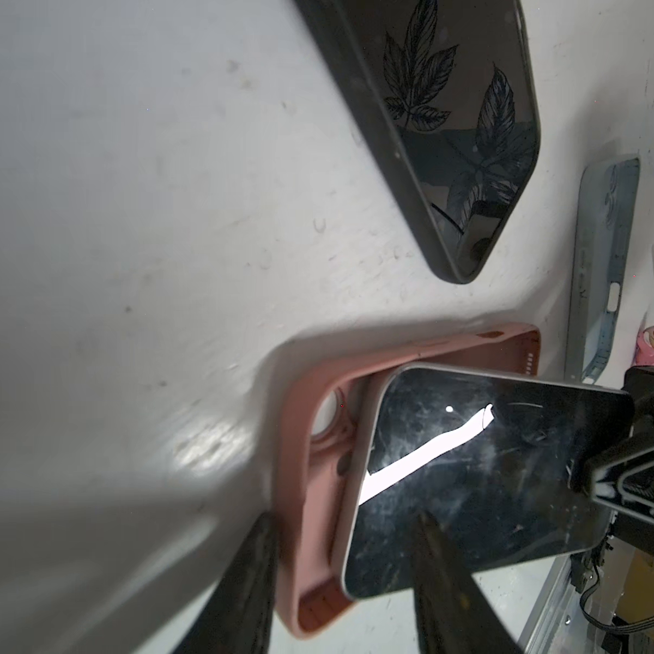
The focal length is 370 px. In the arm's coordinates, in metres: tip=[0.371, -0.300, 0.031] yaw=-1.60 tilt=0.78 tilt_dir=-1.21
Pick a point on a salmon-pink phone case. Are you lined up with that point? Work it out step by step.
Salmon-pink phone case: pixel (312, 480)
Spot straight below the gripper: (315, 509)
Offset right in the image ~ -0.001 m
Offset up in the image ~ 0.009 m
Image right, in the arm's axes = (cos(yaw), sin(yaw)) = (cos(-1.60), sin(-1.60)) = (-0.029, -1.000)
Image up, in the arm's axes = (-sin(yaw), cos(yaw)) = (1.000, -0.029)
Move = offset right * image right + offset up * image up = -0.001 * (-0.029, -1.000) + 0.009 * (1.000, -0.029) = (0.009, 0.001) m
New position = tip + move = (0.371, -0.300) + (0.009, 0.001) = (0.380, -0.299) m
Distance to move = sqrt(0.009**2 + 0.001**2) = 0.009 m
Lined up (within 0.02 m)? 0.009 < 0.02, so yes
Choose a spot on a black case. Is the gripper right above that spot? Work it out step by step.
Black case: pixel (447, 113)
Spot straight below the gripper: (315, 509)
Offset right in the image ~ 0.041 m
Offset up in the image ~ 0.101 m
Image right, in the arm's axes = (cos(yaw), sin(yaw)) = (cos(-1.60), sin(-1.60)) = (-0.029, -1.000)
Image up, in the arm's axes = (-sin(yaw), cos(yaw)) = (1.000, -0.029)
Move = offset right * image right + offset up * image up = 0.041 * (-0.029, -1.000) + 0.101 * (1.000, -0.029) = (0.100, -0.044) m
New position = tip + move = (0.371, -0.300) + (0.100, -0.044) = (0.471, -0.344) m
Distance to move = sqrt(0.100**2 + (-0.044)**2) = 0.109 m
Lined up (within 0.02 m)? 0.109 >= 0.02, so no
